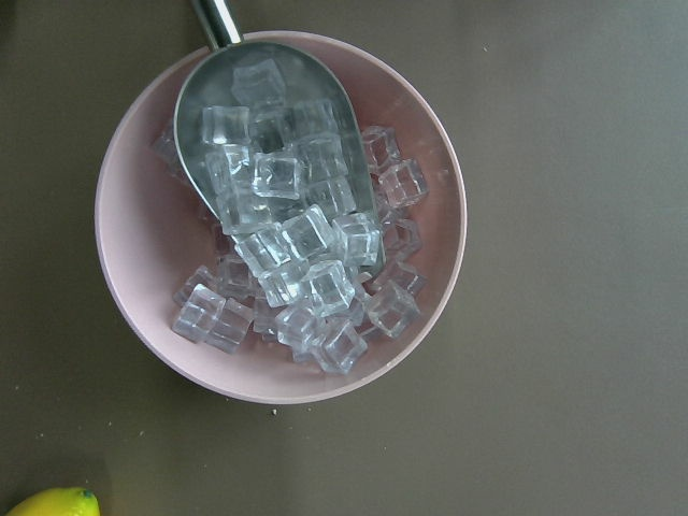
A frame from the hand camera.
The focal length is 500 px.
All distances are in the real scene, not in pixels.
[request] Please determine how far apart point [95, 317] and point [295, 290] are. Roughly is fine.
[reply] 7 inches.
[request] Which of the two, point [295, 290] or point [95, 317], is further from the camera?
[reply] Point [95, 317].
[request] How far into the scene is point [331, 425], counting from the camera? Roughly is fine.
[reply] 14 inches.
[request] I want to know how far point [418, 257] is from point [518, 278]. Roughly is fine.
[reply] 4 inches.
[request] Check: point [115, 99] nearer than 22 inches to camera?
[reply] Yes.
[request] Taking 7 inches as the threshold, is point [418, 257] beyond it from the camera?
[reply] Yes.
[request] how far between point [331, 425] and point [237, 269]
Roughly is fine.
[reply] 5 inches.
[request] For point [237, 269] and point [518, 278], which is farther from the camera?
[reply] Point [518, 278].
